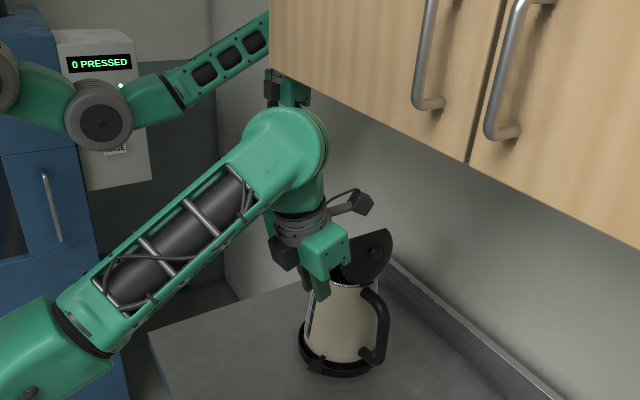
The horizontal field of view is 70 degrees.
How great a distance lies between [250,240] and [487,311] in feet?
4.279

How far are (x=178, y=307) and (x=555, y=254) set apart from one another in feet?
6.417

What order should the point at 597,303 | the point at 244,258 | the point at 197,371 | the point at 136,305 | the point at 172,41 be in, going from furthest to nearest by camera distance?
the point at 244,258 → the point at 172,41 → the point at 197,371 → the point at 597,303 → the point at 136,305

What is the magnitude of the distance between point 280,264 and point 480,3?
1.133ft

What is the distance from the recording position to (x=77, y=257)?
4.330 feet

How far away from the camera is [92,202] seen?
1.966 meters

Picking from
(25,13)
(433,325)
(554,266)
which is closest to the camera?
(554,266)

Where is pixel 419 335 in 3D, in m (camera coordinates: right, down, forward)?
(0.227, 0.309, 1.040)

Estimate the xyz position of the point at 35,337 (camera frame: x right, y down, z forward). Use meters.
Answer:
(-0.228, 0.110, 0.365)

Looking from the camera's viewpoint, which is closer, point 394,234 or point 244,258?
point 394,234

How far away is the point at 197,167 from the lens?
7.084 feet

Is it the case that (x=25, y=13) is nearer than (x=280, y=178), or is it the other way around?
(x=280, y=178)

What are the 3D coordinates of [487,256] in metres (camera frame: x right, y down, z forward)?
(0.336, 0.113, 0.915)

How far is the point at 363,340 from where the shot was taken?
908mm

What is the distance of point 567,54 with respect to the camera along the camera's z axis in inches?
13.91

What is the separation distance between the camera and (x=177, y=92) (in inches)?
30.33

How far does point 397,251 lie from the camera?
1162mm

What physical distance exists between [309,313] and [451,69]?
2.030 feet

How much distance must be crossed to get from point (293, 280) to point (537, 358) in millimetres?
1028

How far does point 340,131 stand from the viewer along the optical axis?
1.267 m

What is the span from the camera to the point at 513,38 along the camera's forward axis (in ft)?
1.127

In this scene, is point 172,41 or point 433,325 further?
point 172,41

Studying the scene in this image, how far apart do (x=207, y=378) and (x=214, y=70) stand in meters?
0.590
